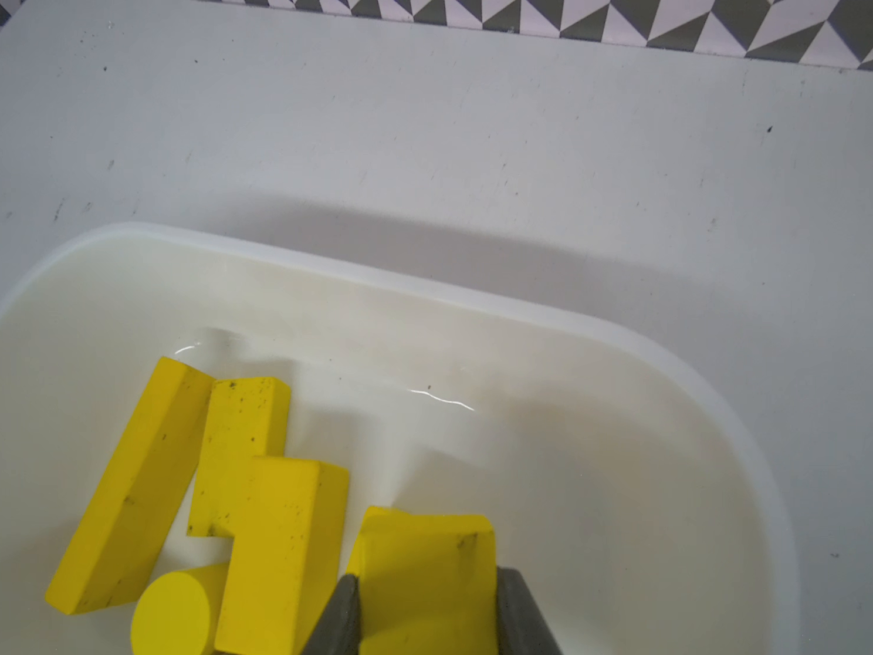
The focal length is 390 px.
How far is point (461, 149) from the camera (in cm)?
22.2
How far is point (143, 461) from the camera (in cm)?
15.3
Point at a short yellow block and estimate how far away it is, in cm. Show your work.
Position in the image: (430, 542)
Edges: (358, 605), (496, 605)
Apparent size = 496 − 358 = 138 px
Actual size ≈ 2.7 cm
Depth = focal length × actual size ÷ apparent size = 390 × 2.7 ÷ 138 = 7.6 cm
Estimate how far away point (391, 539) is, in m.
0.08
